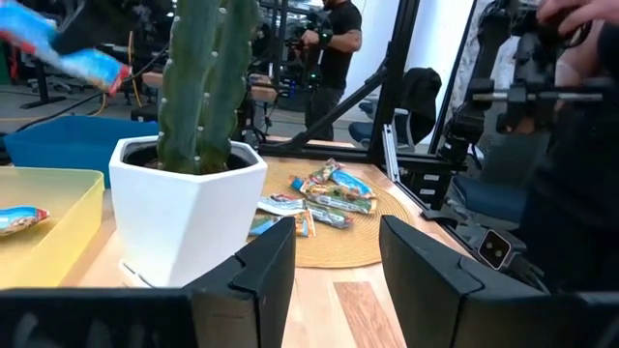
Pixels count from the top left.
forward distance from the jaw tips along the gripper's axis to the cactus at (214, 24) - 6.7 inches
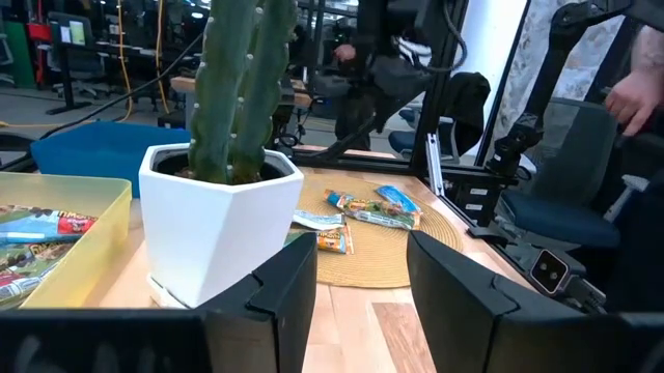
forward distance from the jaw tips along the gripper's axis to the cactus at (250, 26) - 6.8 inches
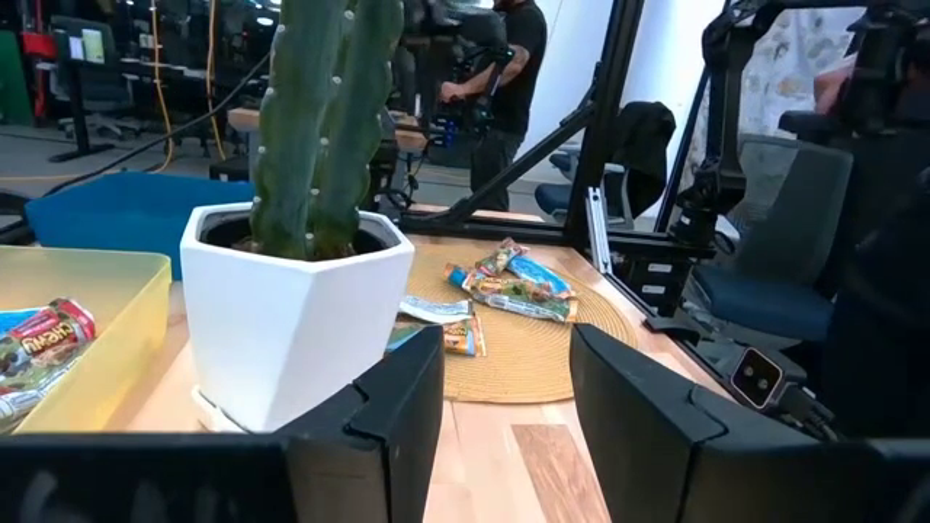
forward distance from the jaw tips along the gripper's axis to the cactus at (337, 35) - 6.8 inches
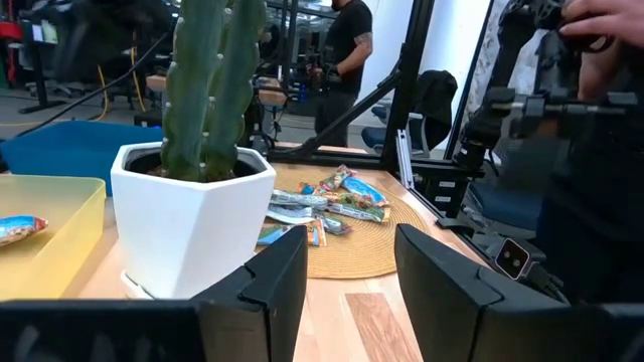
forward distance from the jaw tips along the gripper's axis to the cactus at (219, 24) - 6.7 inches
